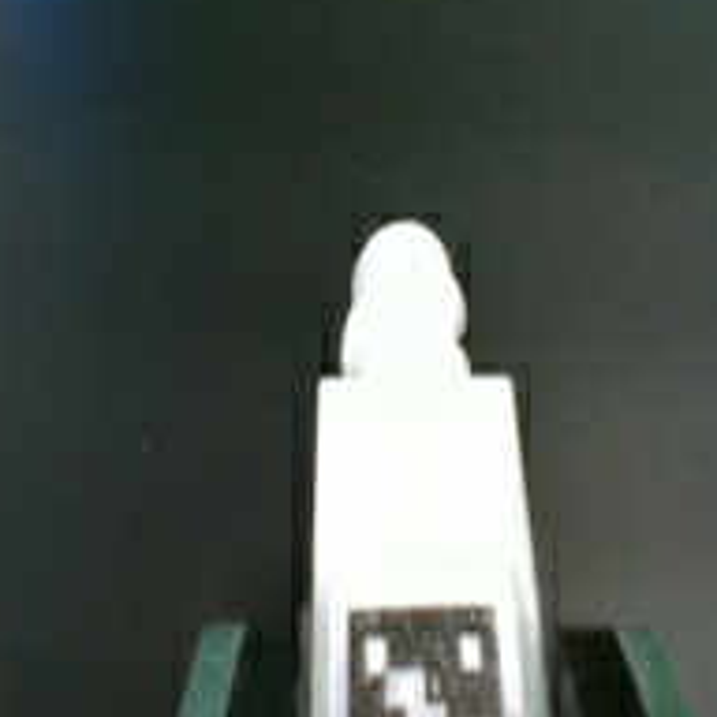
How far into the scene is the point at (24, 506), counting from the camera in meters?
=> 0.120 m.
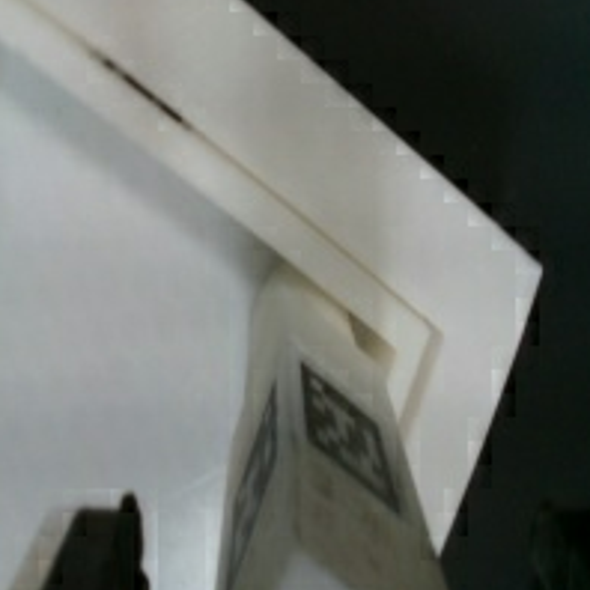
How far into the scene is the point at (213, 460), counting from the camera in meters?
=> 0.158 m.
